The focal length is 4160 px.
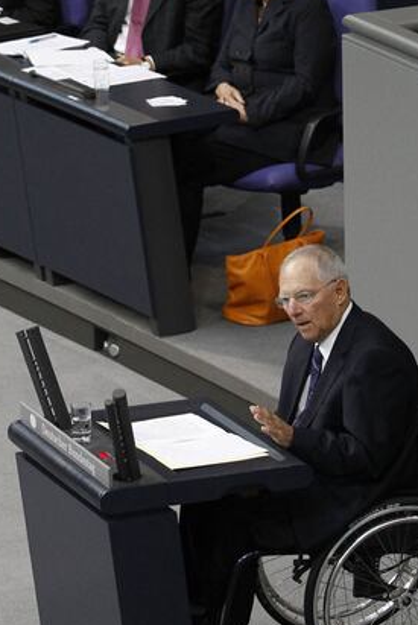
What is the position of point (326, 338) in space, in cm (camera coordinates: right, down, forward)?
(28, 6, 985)

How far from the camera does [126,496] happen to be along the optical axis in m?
9.07

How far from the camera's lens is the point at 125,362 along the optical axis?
46.9 ft

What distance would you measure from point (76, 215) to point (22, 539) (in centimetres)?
230

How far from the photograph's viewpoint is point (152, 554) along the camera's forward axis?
9.21 meters

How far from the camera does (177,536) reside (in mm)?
9229

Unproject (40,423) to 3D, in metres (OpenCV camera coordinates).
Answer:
(-0.39, 0.26, 9.66)

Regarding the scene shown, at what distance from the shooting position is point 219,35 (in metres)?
15.2

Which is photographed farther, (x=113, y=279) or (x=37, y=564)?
(x=113, y=279)

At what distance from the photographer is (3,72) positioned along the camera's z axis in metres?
14.4

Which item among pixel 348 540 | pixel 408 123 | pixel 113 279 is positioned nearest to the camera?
pixel 348 540

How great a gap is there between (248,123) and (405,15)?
2.56 metres

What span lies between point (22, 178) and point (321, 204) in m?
1.99

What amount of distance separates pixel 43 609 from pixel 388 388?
3.79 feet

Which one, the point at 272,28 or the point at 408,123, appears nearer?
the point at 408,123

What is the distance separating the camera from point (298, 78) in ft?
46.5

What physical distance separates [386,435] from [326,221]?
641cm

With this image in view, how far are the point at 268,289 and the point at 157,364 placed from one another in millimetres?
493

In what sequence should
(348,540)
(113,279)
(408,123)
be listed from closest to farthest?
1. (348,540)
2. (408,123)
3. (113,279)

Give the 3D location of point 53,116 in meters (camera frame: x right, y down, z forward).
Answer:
(-0.52, -0.66, 14.02)

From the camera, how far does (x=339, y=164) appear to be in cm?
1431

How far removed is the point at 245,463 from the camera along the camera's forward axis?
9.33 metres

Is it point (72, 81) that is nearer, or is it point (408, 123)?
point (408, 123)
